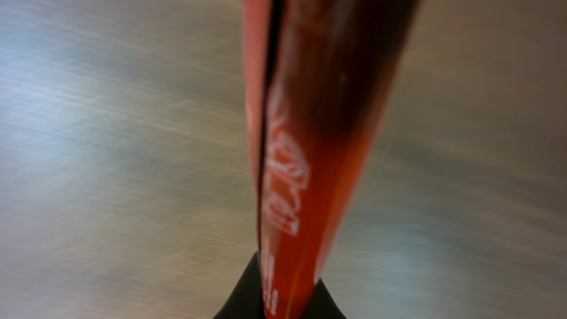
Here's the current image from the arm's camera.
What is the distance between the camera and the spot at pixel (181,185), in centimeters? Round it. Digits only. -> 14
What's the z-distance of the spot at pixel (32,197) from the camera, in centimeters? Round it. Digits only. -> 13
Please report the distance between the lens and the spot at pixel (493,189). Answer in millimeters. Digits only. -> 169
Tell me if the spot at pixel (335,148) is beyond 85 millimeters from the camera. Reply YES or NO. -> YES
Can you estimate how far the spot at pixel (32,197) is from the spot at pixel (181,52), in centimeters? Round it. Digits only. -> 10
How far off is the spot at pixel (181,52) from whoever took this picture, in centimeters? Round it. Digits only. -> 15
